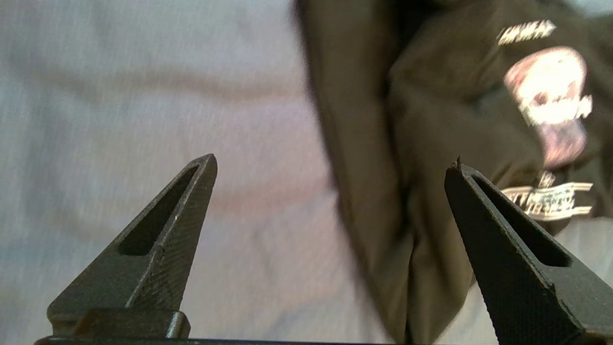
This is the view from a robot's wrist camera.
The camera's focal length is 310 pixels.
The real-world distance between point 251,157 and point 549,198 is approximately 27.3 centimetres.
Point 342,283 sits 21.7 centimetres from the camera.
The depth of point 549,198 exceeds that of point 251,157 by 9.6 centimetres.
